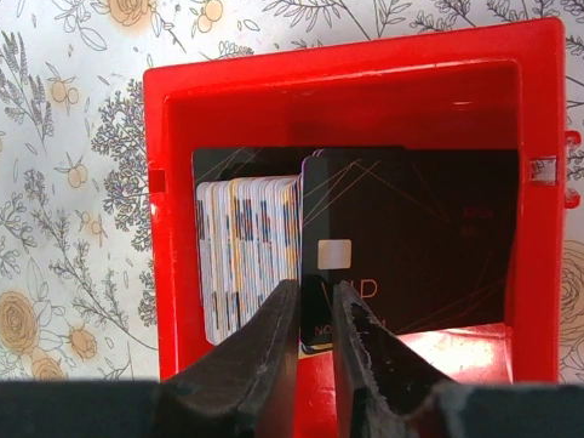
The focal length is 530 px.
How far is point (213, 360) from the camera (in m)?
0.087
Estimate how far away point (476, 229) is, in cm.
16.1
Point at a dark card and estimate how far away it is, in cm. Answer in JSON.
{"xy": [408, 219], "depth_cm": 15.5}
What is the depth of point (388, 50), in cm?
13.7
